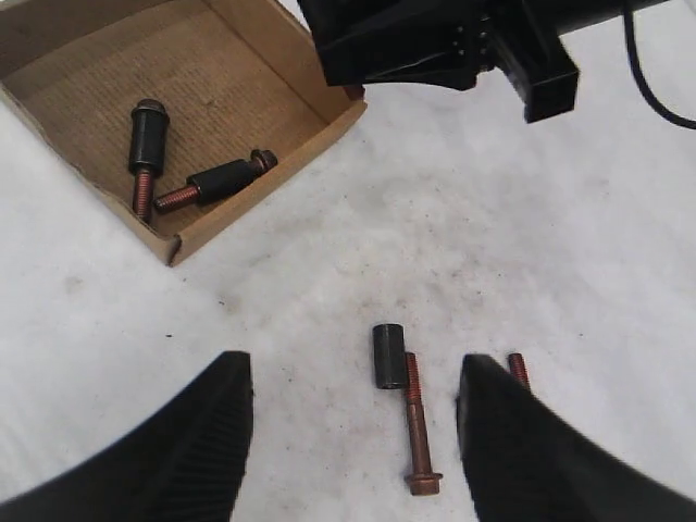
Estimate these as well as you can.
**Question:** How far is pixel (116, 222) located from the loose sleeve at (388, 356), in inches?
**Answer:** About 6.4 in.

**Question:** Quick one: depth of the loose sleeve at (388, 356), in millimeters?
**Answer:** Maybe 295 mm.

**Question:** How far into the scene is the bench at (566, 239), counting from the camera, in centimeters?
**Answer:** 40.3 cm from the camera.

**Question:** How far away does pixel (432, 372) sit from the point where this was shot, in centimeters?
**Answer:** Estimated at 31.7 cm.

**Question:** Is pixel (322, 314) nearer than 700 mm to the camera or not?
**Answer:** yes

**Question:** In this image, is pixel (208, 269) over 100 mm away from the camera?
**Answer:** yes

